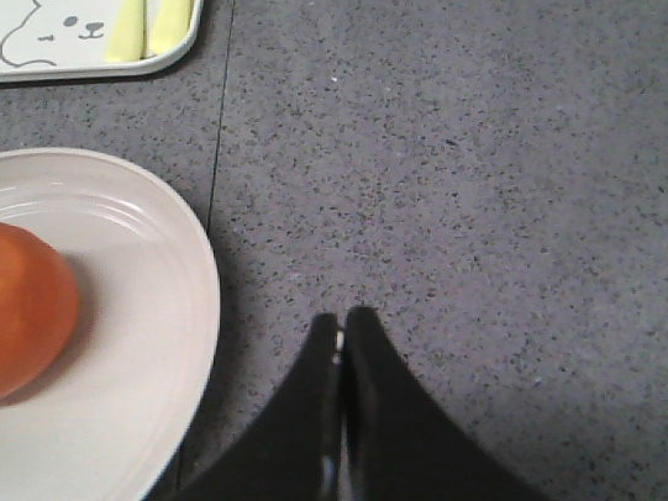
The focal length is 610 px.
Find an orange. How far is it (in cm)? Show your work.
Position in the image: (14, 290)
Edge pixels: (14, 226), (14, 390)
Size in pixels = 390 - 226 = 164 px
True size ~ 6.3 cm
Distance = focal length * true size / size in pixels = 610 * 6.3 / 164 = 23.4 cm
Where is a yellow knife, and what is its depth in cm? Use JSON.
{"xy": [126, 43], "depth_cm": 37.4}
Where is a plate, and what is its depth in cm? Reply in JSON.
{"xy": [93, 432], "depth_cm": 24.4}
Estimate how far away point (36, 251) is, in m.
0.24
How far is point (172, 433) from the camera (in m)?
0.22
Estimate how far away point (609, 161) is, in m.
0.30
